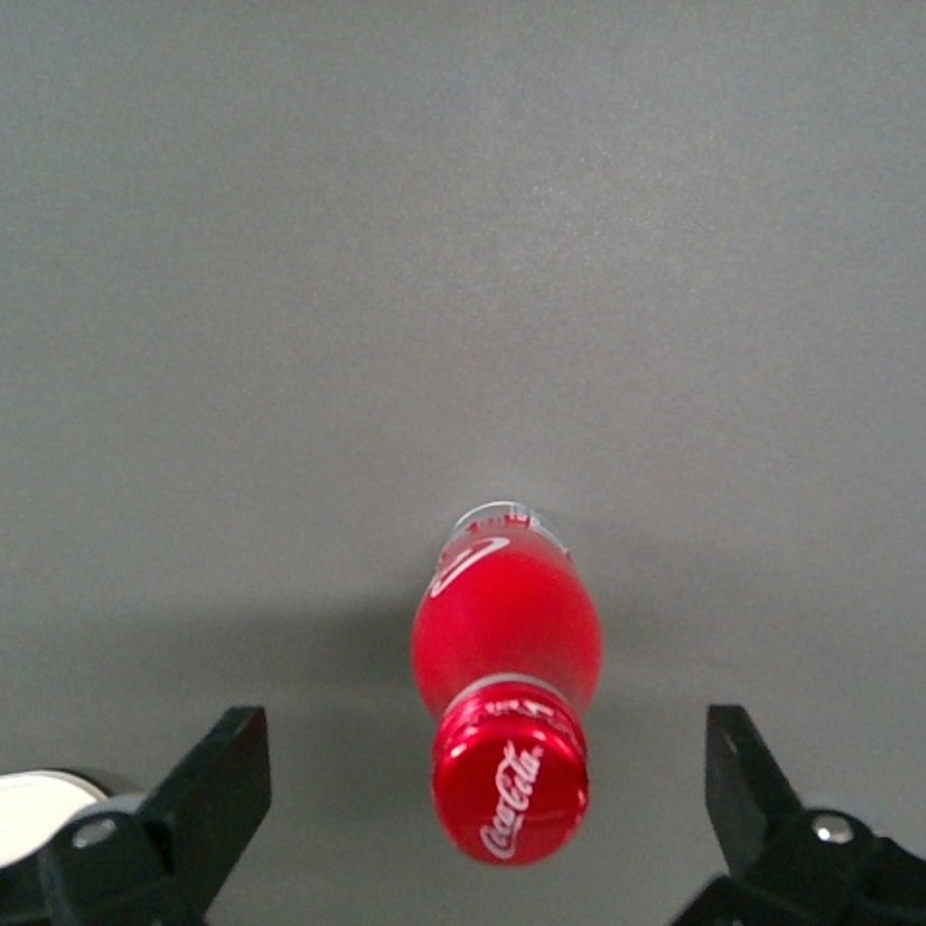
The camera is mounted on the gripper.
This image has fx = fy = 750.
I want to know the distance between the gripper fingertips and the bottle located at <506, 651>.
17 millimetres
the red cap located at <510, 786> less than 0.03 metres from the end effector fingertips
No
